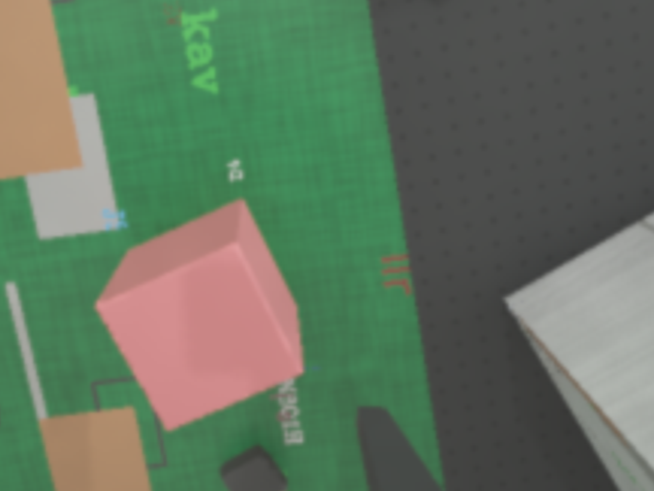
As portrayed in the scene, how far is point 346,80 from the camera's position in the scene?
19.3 cm

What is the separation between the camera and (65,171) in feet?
0.632

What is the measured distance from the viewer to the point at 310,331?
0.224 m

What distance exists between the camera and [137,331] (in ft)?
0.553

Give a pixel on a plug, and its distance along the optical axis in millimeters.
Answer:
(258, 483), 235 millimeters

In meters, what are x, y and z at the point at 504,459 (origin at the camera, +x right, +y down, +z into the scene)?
(0.063, 0.078, 0.251)

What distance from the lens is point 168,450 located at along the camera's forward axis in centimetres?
23.5

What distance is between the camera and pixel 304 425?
0.780 ft

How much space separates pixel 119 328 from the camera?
0.550ft

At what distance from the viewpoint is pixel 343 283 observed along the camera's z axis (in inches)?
8.61

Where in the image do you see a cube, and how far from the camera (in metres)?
(204, 316), 0.169 metres
